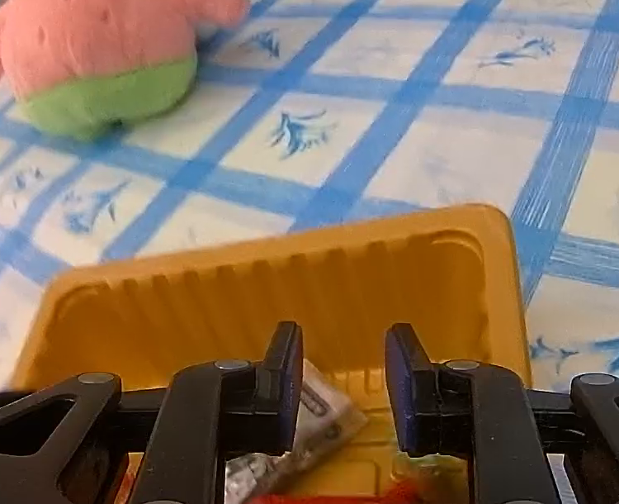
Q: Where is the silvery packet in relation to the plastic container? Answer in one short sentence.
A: The silvery packet is inside the plastic container.
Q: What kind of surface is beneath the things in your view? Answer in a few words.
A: A blue and white checked cloth
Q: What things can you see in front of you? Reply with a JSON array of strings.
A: ["pink and green plush toy", "orange-yellow plastic tray", "silvery packet", "red item", "blue and white checked cloth"]
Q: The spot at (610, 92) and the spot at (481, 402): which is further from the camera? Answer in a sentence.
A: The spot at (610, 92) sits farther back.
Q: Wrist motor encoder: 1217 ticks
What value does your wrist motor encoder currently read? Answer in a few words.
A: 1217 ticks
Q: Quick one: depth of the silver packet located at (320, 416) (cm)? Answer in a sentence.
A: It's roughly 24.4 cm from the lens.
